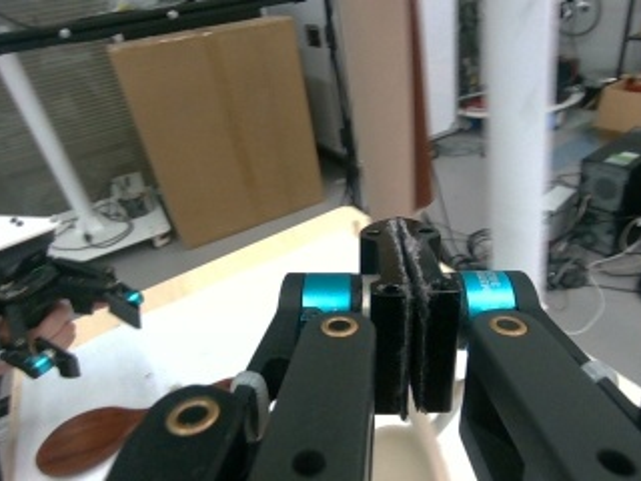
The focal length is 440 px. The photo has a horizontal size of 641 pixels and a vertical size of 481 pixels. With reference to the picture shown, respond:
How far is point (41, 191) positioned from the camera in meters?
2.451

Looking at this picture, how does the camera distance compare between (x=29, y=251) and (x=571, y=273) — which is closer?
(x=29, y=251)

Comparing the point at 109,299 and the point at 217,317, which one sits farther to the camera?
the point at 217,317

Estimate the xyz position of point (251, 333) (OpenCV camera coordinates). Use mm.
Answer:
(-91, 124, 588)

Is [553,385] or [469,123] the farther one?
[469,123]

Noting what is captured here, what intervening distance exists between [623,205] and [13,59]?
241.4 centimetres

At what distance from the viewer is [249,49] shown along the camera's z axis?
6.047 ft

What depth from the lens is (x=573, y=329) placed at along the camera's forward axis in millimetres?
1315

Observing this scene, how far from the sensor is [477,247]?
1.738 m

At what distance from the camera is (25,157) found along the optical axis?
2.352 meters

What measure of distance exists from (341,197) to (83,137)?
1.420m

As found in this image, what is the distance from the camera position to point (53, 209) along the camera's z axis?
2521mm

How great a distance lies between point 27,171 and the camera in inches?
93.68

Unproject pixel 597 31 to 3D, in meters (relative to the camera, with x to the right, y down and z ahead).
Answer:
(1.822, -1.376, 2.717)

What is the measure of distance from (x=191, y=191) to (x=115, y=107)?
32.73 inches

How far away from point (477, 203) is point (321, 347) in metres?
2.173

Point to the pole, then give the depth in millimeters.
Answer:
(521,131), 130 millimeters

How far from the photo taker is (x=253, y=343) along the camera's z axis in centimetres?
57.0
